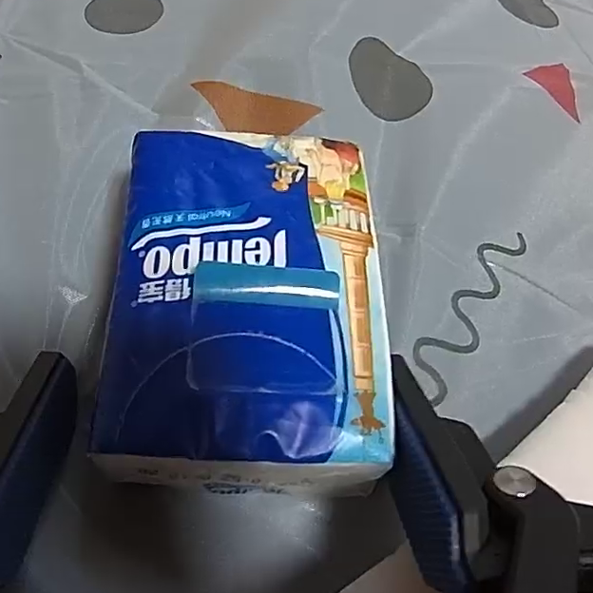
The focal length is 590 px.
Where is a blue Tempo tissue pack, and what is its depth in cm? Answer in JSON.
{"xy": [244, 370], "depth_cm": 9.5}
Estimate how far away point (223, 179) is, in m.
0.12
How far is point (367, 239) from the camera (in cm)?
11.4
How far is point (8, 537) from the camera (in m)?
0.07
